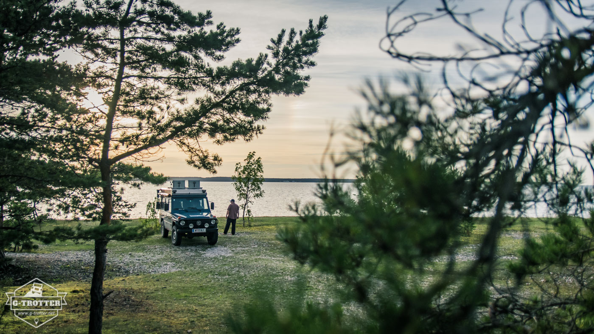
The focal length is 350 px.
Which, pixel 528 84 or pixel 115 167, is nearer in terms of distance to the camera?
pixel 528 84

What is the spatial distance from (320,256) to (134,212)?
2138 inches

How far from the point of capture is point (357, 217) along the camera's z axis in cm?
148

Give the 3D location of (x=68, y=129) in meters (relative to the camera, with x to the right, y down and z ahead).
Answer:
(-3.84, -0.63, 5.93)

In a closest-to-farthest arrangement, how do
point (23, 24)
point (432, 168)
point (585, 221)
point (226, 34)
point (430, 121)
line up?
point (432, 168) < point (430, 121) < point (585, 221) < point (23, 24) < point (226, 34)

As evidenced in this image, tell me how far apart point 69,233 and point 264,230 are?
46.4ft

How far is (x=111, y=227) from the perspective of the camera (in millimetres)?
5102

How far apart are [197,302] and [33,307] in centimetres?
326

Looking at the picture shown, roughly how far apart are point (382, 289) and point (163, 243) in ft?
50.7

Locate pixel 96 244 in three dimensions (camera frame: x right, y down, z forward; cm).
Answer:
(-358, 138, 629)

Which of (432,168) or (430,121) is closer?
(432,168)

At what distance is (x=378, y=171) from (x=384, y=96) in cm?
38

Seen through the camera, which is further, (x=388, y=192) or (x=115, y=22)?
(x=115, y=22)

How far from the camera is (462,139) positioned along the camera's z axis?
1643mm

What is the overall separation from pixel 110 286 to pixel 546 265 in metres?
9.43

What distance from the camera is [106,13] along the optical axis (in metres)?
6.53

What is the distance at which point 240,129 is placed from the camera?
26.0 feet

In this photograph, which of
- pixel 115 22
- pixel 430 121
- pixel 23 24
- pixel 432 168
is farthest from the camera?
pixel 115 22

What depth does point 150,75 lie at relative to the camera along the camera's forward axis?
726cm

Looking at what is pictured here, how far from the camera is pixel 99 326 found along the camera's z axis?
5.76 metres

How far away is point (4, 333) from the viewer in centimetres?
574

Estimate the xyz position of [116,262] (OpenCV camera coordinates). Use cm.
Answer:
(-607, 319, 1184)

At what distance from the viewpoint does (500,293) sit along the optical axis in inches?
70.1
